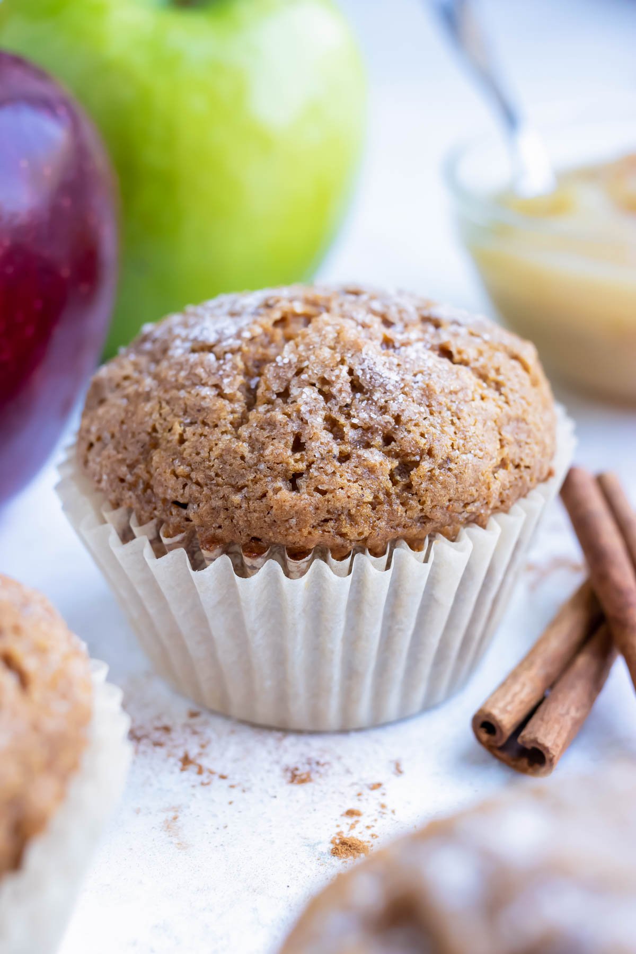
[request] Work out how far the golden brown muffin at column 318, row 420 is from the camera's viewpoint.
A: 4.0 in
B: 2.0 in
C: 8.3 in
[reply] C
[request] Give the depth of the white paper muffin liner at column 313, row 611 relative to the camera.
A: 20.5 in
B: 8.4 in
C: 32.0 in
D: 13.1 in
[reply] B
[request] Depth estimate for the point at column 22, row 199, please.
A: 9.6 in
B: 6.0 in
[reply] A
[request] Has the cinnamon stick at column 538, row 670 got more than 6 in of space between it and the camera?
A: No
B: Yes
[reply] B
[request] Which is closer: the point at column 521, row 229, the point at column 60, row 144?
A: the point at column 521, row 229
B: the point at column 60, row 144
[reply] B
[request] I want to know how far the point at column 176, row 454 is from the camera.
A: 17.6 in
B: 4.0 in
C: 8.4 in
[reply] C
